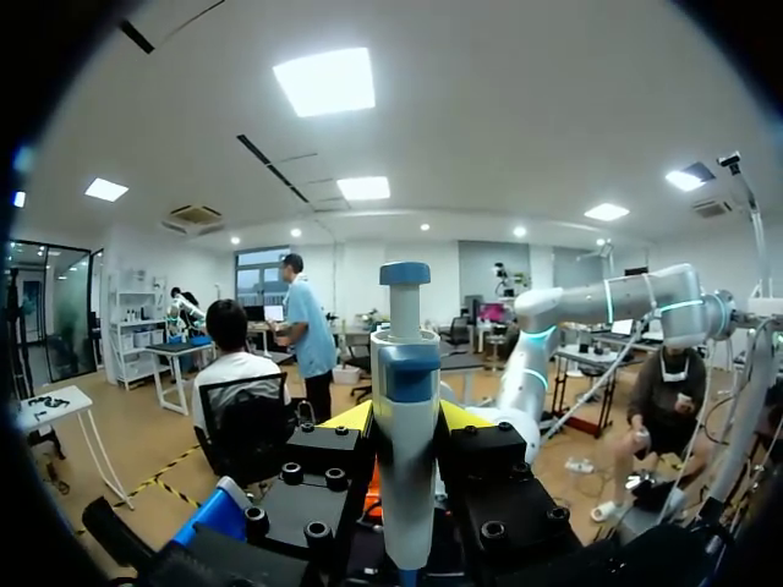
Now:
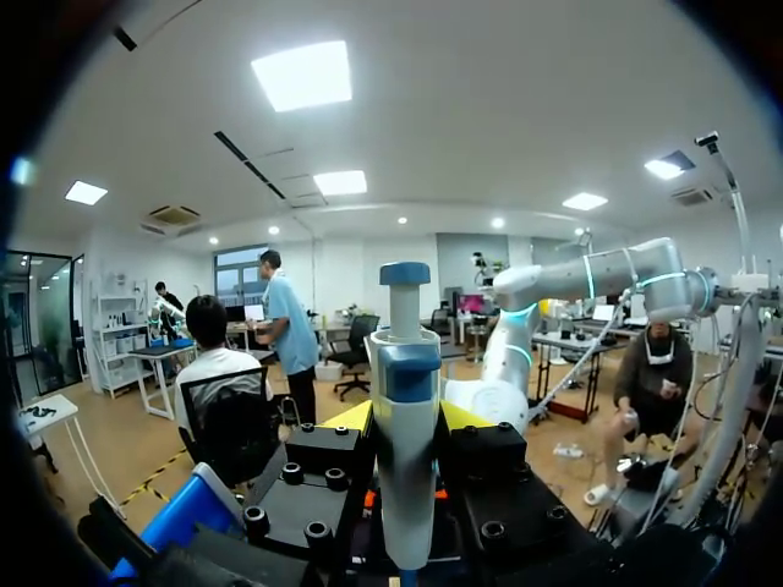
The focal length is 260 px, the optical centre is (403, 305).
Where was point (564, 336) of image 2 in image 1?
[582, 350]
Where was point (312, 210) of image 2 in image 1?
[335, 214]
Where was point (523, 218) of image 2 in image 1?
[544, 227]
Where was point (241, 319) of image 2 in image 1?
[260, 319]
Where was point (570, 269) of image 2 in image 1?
[591, 293]
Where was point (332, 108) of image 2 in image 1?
[354, 114]
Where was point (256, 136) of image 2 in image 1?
[279, 140]
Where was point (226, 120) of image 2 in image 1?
[248, 123]
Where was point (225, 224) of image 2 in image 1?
[247, 225]
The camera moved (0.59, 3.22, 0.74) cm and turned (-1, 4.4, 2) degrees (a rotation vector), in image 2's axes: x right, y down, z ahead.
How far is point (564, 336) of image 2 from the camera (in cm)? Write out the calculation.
Same point in image 1: (582, 350)
Lens distortion: too large to triangulate
Estimated depth: about 221.8 cm
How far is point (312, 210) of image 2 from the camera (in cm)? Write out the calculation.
Same point in image 1: (335, 214)
Lens distortion: too large to triangulate
Estimated depth: about 357.7 cm
